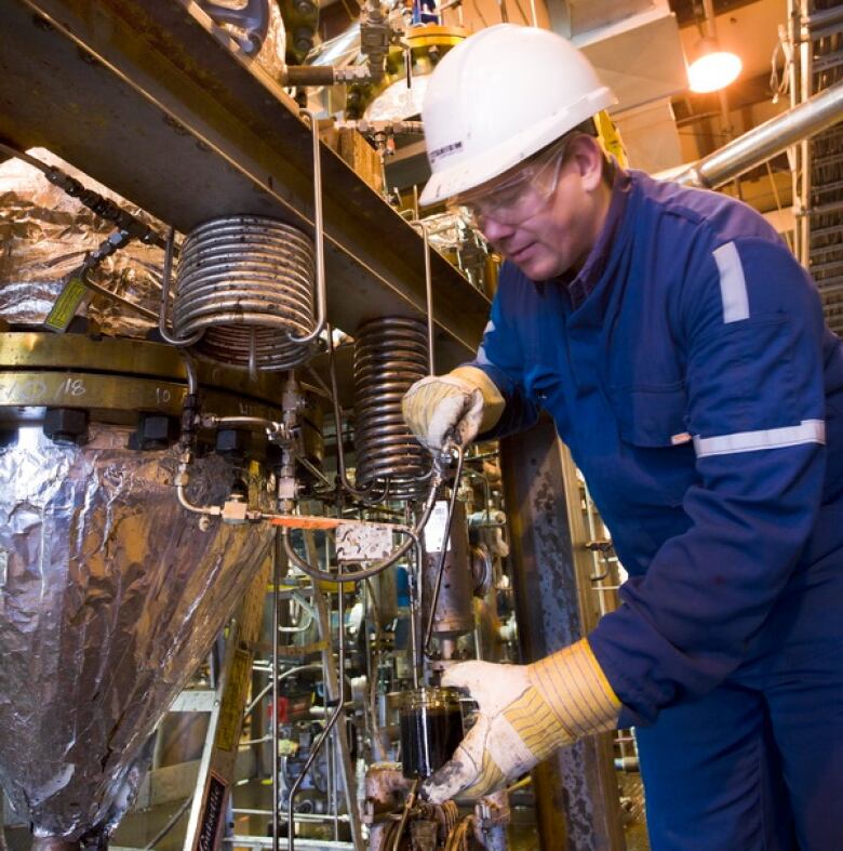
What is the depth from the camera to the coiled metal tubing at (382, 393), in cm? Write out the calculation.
Opposite edges: (391, 316), (391, 498)
Actual size parallel to the image plane ~ 35.7 cm
Apparent size = 498 - 316 = 182 px
Focal length ~ 710 px
Distance from the camera = focal length * actual size / apparent size = 710 * 35.7 / 182 = 139.3 cm
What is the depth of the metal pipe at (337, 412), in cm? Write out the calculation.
Opposite edges: (325, 331), (378, 506)
Actual size parallel to the image plane ~ 32.3 cm
Apparent size = sqrt((378 - 325)**2 + (506 - 331)**2) = 183 px
Distance from the camera = focal length * actual size / apparent size = 710 * 32.3 / 183 = 125.3 cm
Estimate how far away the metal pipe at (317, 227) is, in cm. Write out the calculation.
Opposite edges: (317, 120), (306, 345)
Actual size parallel to the image plane ~ 31.4 cm
Apparent size = sqrt((317 - 306)**2 + (345 - 120)**2) = 225 px
Distance from the camera = focal length * actual size / apparent size = 710 * 31.4 / 225 = 99.1 cm
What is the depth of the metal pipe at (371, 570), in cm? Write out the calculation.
Opposite edges: (281, 541), (440, 490)
Actual size parallel to the image plane ~ 23.8 cm
Apparent size = sqrt((440 - 281)**2 + (541 - 490)**2) = 167 px
Distance from the camera = focal length * actual size / apparent size = 710 * 23.8 / 167 = 101.2 cm
